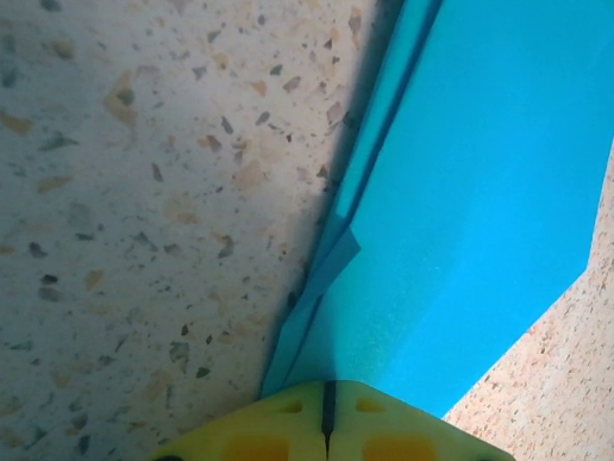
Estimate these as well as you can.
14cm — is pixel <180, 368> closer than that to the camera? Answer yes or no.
Yes
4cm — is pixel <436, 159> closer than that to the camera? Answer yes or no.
No
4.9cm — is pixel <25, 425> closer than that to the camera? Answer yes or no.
No
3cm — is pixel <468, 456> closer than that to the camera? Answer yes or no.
No
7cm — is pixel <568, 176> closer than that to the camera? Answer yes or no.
No
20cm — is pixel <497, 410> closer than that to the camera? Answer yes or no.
Yes
